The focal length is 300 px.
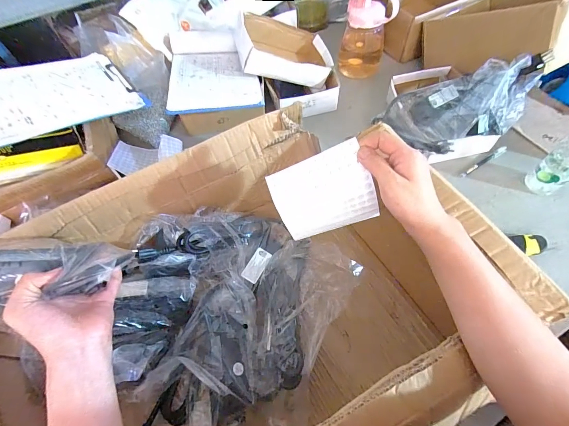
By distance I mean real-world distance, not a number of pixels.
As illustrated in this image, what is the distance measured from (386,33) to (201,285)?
845 mm

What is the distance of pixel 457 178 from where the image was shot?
25.93 inches

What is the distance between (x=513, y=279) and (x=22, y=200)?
0.857 metres

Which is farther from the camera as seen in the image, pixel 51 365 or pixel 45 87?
pixel 45 87

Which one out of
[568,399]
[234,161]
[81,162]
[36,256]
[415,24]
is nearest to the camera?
[568,399]

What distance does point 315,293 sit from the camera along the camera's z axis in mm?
440

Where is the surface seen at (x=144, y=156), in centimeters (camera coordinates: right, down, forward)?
(-34.6, -14.0, 73.5)

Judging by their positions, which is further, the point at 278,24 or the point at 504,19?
the point at 278,24

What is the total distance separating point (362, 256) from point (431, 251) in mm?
224

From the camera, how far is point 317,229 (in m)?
0.421

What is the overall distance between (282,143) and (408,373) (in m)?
0.417

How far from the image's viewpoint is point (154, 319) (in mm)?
471

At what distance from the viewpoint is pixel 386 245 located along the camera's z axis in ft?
1.889

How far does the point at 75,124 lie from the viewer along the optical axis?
590 millimetres

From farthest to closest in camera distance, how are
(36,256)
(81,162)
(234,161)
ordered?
(81,162), (234,161), (36,256)

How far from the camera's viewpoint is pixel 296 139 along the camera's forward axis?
0.569 m

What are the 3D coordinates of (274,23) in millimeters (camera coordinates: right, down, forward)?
(-27, -515, 815)

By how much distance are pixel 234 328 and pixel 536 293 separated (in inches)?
14.89

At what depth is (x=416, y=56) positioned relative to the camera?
86.9cm

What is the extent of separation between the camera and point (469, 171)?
2.185ft

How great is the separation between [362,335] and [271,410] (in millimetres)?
179

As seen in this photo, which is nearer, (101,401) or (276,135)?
(101,401)

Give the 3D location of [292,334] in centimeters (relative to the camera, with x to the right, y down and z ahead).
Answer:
(1.0, 16.6, 40.2)
